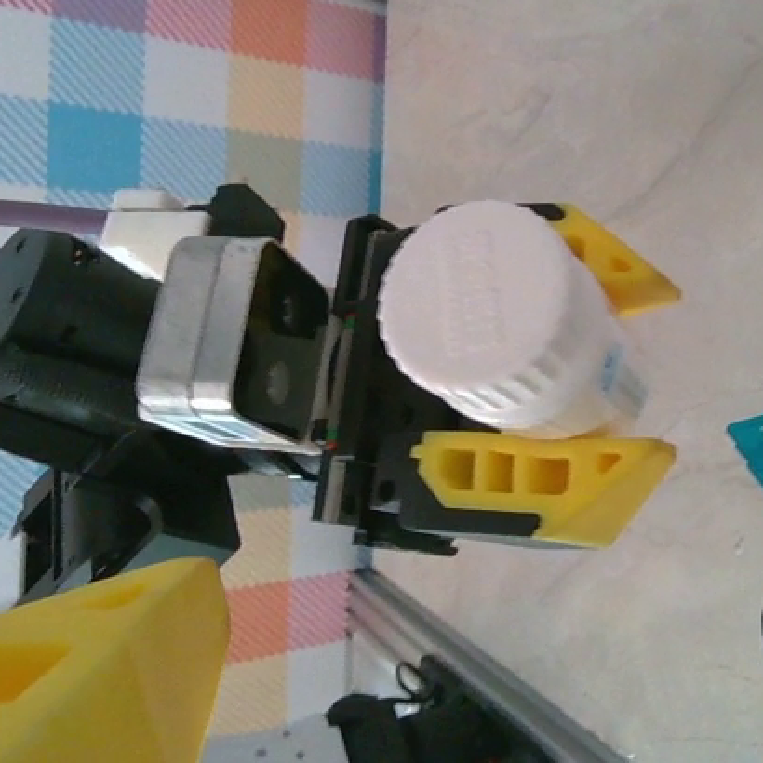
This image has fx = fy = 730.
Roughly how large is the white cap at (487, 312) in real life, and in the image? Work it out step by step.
Real size: about 5.1 cm
Endpoints: (379, 298), (615, 330)
Apparent size = sqrt((615 - 379)^2 + (330 - 298)^2) = 238 px
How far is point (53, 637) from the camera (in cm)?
6.7
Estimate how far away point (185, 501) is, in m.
0.237
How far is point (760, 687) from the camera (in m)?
0.391
